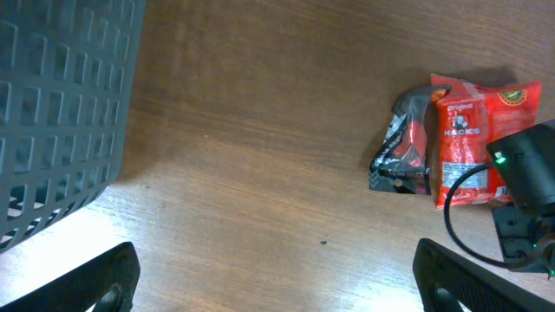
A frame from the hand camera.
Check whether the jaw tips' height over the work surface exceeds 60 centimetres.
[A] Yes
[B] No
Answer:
[B] No
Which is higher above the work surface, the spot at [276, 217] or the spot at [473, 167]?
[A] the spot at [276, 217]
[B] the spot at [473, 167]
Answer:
[B] the spot at [473, 167]
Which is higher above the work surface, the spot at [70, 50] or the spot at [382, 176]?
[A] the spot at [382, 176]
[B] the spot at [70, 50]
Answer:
[B] the spot at [70, 50]
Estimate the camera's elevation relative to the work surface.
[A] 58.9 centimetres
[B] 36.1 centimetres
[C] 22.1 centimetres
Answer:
[B] 36.1 centimetres
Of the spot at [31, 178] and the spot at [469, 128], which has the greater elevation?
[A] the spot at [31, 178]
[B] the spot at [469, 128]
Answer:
[A] the spot at [31, 178]
